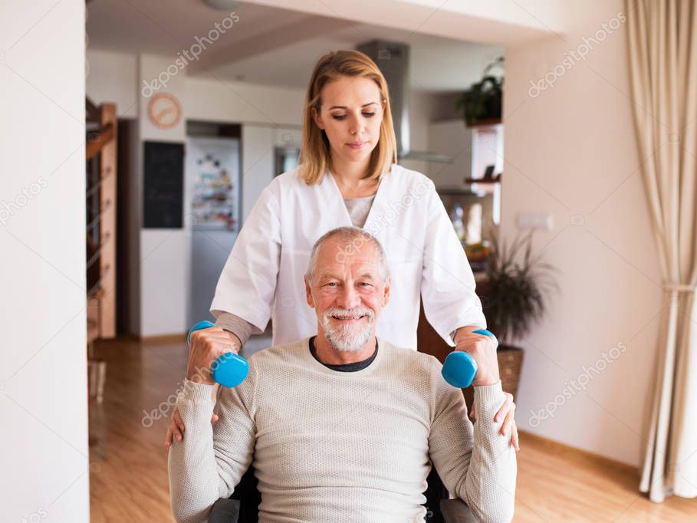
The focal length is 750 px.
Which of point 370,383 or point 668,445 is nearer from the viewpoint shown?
point 370,383

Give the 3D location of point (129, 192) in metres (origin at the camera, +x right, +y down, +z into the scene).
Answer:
(-2.17, -0.69, 7.37)

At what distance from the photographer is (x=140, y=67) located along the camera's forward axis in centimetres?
682

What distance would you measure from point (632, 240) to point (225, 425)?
2.61m

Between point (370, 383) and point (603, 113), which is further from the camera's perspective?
point (603, 113)

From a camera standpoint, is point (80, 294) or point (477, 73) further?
point (477, 73)

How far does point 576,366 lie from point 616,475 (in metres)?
0.58

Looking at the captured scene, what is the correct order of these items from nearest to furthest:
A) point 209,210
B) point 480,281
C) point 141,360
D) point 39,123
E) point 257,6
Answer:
point 39,123, point 480,281, point 257,6, point 141,360, point 209,210

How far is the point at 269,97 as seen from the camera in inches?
310

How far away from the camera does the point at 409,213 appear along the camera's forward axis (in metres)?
2.03

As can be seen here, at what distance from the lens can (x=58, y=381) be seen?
2.62m

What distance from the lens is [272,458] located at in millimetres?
1762

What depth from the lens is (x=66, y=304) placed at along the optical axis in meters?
2.62

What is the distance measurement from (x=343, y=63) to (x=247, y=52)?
4.69 meters

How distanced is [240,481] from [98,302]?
288 centimetres

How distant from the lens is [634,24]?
11.8 ft

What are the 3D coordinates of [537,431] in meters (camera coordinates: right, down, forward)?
(1.07, 0.96, 4.24)

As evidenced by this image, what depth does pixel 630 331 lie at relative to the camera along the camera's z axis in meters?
3.74

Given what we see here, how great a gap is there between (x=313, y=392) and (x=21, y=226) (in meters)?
1.34

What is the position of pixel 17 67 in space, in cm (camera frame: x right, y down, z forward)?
(-111, -65, 250)

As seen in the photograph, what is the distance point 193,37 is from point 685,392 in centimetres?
464

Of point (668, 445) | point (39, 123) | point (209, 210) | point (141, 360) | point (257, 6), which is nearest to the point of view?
point (39, 123)

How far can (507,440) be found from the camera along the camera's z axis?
5.51 feet
